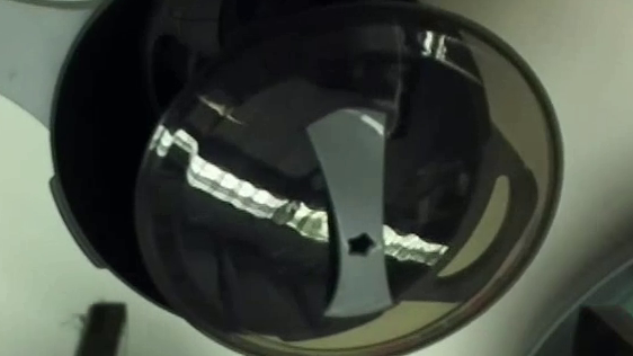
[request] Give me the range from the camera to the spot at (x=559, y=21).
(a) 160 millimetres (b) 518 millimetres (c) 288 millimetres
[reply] (c) 288 millimetres
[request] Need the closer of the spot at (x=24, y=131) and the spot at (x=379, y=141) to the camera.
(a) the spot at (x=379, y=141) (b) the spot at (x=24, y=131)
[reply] (a) the spot at (x=379, y=141)
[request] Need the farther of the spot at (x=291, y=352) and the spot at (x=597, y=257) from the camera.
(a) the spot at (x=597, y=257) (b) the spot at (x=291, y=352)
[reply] (a) the spot at (x=597, y=257)
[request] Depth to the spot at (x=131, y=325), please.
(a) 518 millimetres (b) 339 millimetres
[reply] (b) 339 millimetres
